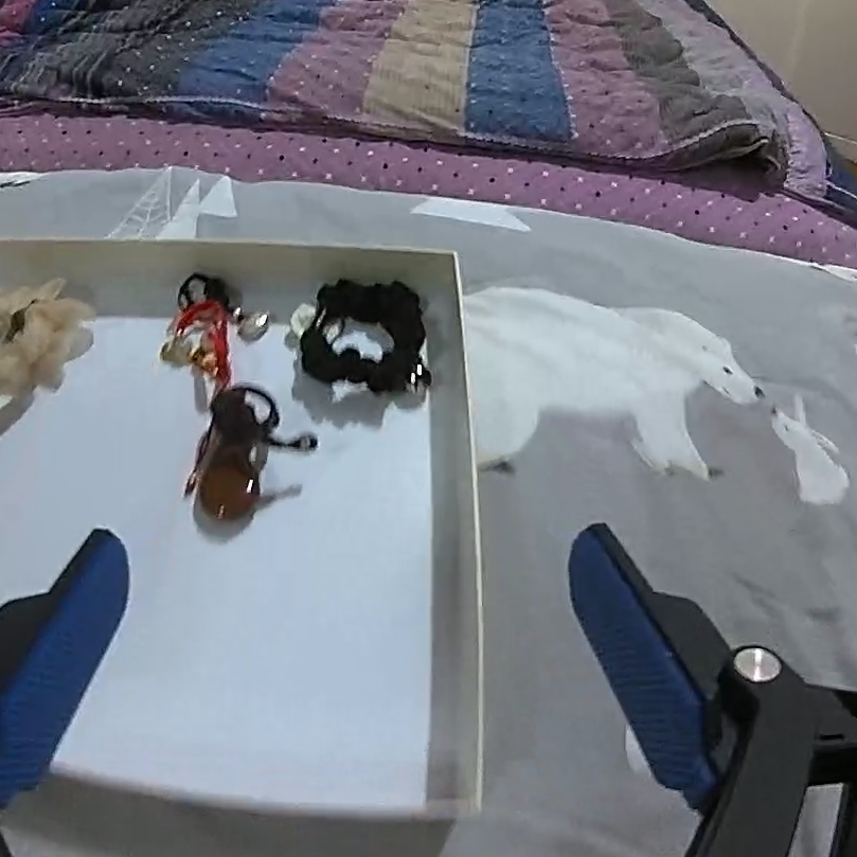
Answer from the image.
How wide must the gripper open to fit around the black scrunchie @ (x=381, y=304) in cm? Reply in plain English. -> The span of the black scrunchie @ (x=381, y=304) from edge to edge is 5.6 centimeters.
What's the range from the camera to the shallow white tray @ (x=292, y=658) in cm? Reply in plain English. -> Along the camera's viewing axis, the shallow white tray @ (x=292, y=658) is 21.0 centimeters out.
